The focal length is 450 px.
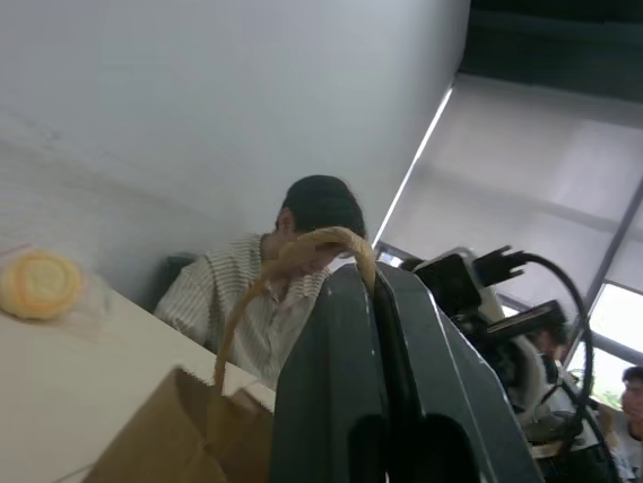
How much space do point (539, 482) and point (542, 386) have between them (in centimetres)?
26.2

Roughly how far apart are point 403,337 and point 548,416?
323 mm

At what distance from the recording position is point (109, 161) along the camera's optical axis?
87.3 cm

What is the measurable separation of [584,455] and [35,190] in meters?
0.841

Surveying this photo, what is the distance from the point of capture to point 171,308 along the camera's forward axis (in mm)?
993

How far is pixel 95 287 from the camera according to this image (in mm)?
712

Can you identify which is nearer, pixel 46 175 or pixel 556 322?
pixel 556 322

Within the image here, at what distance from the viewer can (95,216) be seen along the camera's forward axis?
89.6 centimetres

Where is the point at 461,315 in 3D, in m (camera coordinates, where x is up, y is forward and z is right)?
(-0.050, 0.303, 0.094)

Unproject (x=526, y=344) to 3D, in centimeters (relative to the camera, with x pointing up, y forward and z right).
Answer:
(-6.2, 27.0, 12.3)

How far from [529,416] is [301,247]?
262mm

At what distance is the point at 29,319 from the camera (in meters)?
0.598

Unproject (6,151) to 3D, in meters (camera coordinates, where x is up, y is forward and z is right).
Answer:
(0.141, 0.678, -0.489)

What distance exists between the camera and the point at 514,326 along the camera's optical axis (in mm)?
269

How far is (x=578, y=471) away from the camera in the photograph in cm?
33.5

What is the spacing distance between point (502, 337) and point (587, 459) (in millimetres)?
148

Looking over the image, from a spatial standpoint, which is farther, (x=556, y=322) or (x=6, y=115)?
(x=6, y=115)

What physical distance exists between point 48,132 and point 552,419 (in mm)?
813

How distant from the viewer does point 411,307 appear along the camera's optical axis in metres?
0.075

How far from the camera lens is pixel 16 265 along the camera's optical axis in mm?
616
